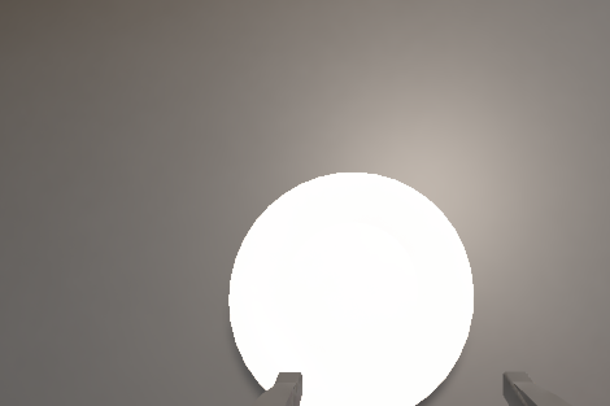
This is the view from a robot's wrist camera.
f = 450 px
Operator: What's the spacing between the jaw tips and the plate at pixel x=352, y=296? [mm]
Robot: roughly 215 millimeters
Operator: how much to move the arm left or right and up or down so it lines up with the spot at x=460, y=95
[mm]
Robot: right: 76 millimeters, up: 119 millimeters
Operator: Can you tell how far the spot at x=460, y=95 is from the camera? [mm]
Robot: roughly 410 millimeters
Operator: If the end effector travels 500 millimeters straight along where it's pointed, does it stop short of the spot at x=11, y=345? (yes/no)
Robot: no
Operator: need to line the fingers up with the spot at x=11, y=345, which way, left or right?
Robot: left
